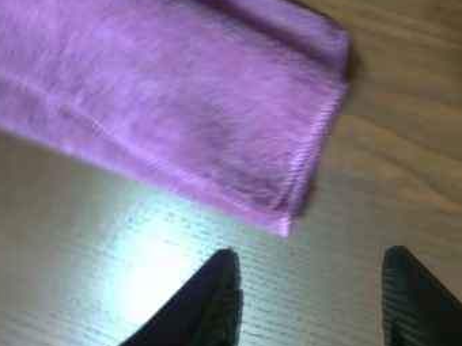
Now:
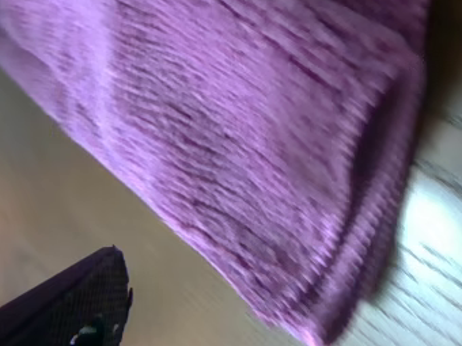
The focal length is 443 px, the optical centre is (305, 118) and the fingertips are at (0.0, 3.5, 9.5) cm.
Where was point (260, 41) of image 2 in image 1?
[283, 71]
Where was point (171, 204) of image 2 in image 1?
[192, 164]
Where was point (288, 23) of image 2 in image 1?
[300, 65]
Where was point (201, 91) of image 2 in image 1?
[226, 97]
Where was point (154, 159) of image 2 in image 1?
[180, 137]
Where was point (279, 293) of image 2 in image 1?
[269, 202]
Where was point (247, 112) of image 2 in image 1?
[257, 108]
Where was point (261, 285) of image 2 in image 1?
[258, 200]
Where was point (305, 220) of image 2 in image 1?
[279, 163]
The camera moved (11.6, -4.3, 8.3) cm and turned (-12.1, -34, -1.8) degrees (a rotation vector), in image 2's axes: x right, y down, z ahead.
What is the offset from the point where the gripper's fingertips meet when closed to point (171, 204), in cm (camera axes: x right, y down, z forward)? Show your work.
Same point in image 1: (192, 164)
Lens distortion: small
With the camera's turn undone = (192, 164) rotated by (12.1, 34, 1.8) degrees = (465, 68)
Shift in x = 465 - 171 = 294 px
Pixels from centre = 465 - 305 = 160 px
Depth = (focal length * move right - pixels from centre * move ahead) / shift = (443 * 11.6 - 160 * 8.3) / 294 = (5138.8 - 1328) / 294 = 3810.8 / 294 = 13.0 cm
Right of the camera = (x - centre x) * depth / focal length = (171 - 305) * 13.0 / 443 = -3.9 cm
Down from the camera = (y - centre y) * depth / focal length = (204 - 118) * 13.0 / 443 = 2.5 cm
From the fingertips = (right, down, depth) - fingertips = (-3.9, 2.5, 13.0) - (0.0, 3.5, 9.5) = (-3.9, -1.0, 3.5) cm
If I closed now, would that point be between the fingertips? no
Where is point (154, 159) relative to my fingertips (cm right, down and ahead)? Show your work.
Same point in image 1: (180, 137)
Lens distortion: small
With the camera's turn undone = (180, 137) rotated by (12.1, 34, 1.8) degrees = (453, 40)
Shift in x = 453 - 154 = 299 px
Pixels from centre = 453 - 305 = 148 px
Depth = (focal length * move right - pixels from centre * move ahead) / shift = (443 * 11.6 - 148 * 8.3) / 299 = (5138.8 - 1228.4) / 299 = 3910.4 / 299 = 13.1 cm
Right of the camera = (x - centre x) * depth / focal length = (154 - 305) * 13.1 / 443 = -4.5 cm
Down from the camera = (y - centre y) * depth / focal length = (159 - 118) * 13.1 / 443 = 1.2 cm
From the fingertips = (right, down, depth) - fingertips = (-4.5, 1.2, 13.1) - (0.0, 3.5, 9.5) = (-4.5, -2.3, 3.6) cm
If I closed now, would that point be between the fingertips? no
